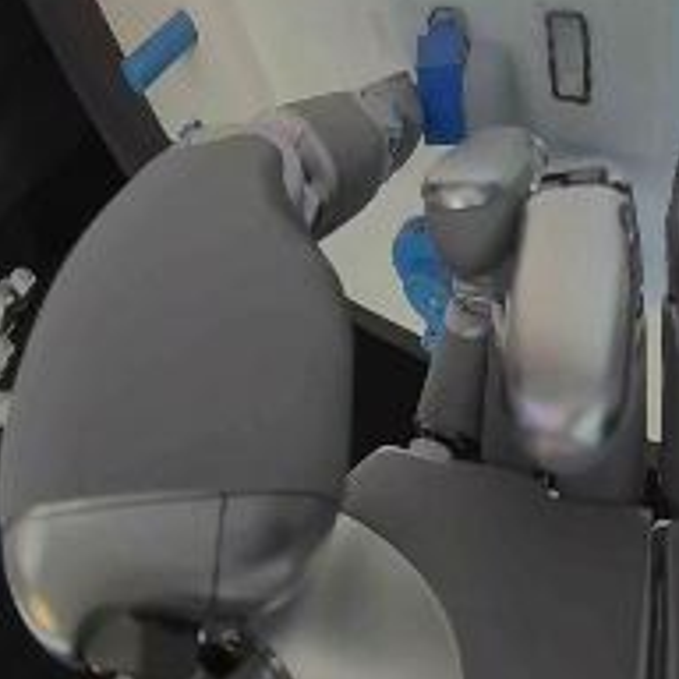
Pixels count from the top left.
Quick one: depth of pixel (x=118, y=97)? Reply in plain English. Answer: Roughly 44.5 centimeters from the viewpoint.
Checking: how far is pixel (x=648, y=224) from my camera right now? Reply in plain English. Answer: I'd estimate 13.3 centimeters.
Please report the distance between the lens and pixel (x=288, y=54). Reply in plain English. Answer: Depth: 19.7 centimeters.
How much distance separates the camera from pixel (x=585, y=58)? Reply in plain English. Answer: Approximately 10.3 centimeters.
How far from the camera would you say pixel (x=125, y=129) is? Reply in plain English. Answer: Pixel (x=125, y=129) sits about 50.3 centimeters away.
